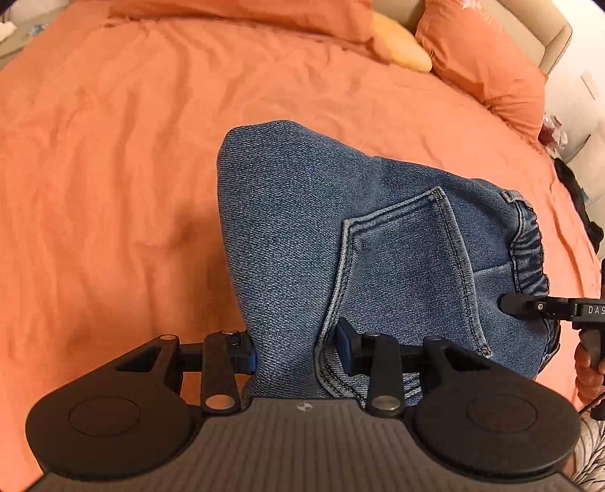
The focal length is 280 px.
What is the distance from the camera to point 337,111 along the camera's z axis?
39.2 cm

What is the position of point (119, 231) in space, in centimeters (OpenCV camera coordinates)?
(-15.3, -1.8, 20.6)

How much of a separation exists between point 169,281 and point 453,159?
524 millimetres

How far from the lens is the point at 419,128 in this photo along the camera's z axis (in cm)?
47.1

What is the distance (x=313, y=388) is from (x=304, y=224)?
80 millimetres

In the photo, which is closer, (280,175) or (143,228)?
(280,175)

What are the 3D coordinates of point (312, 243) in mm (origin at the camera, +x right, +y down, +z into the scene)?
(7, -4, 140)

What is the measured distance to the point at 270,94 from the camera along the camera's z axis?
1.175 feet

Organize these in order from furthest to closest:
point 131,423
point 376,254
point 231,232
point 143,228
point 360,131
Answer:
point 360,131, point 143,228, point 376,254, point 231,232, point 131,423

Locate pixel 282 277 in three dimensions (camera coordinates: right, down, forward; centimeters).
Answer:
(-0.7, 1.1, 12.9)

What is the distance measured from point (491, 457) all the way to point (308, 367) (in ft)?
0.31

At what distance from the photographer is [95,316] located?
0.17 meters

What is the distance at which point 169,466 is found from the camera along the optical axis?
0.04 metres

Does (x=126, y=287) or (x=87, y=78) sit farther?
(x=87, y=78)

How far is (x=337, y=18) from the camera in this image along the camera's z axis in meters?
0.47

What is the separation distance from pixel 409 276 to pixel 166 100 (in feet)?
1.09

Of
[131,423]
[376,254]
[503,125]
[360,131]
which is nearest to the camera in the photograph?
[131,423]

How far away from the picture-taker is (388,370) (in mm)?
76

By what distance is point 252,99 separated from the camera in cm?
33.8

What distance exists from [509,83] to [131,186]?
117.7 centimetres

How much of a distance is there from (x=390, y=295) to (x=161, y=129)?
0.28 metres

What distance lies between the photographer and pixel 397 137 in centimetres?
42.1

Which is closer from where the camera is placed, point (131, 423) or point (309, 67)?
point (131, 423)
